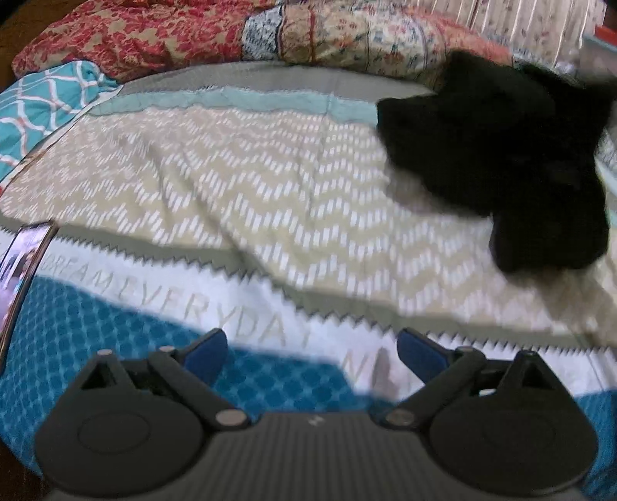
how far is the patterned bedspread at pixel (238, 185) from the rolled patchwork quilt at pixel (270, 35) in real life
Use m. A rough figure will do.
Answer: Roughly 0.45 metres
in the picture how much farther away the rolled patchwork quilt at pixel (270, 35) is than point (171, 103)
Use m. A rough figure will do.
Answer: Roughly 0.08 metres
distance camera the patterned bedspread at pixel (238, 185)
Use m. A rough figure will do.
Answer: Roughly 0.22 metres
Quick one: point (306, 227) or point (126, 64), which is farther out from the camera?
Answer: Point (126, 64)
